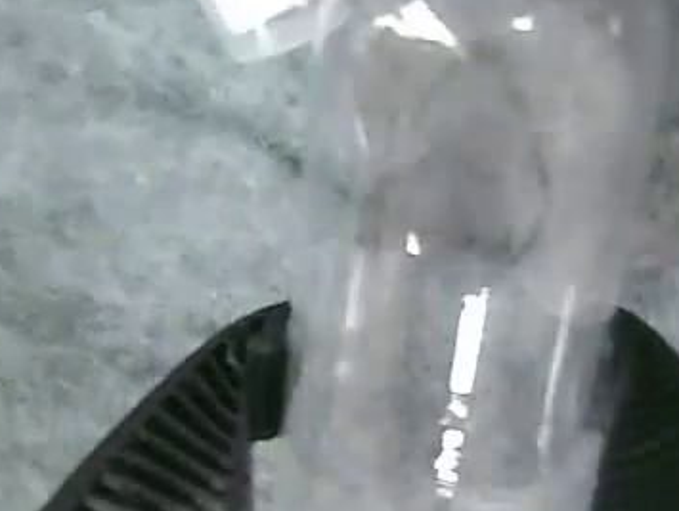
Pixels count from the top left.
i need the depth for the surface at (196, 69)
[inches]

It's 5.2 in away.

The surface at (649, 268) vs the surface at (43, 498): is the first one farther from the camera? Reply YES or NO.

NO.

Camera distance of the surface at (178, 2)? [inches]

About 5.1 in.

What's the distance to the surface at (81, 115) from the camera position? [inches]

Somewhere near 5.4 in.

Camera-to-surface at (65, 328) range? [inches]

I'd estimate 6.1 in.

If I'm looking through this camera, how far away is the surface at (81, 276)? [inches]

Somewhere near 5.9 in.

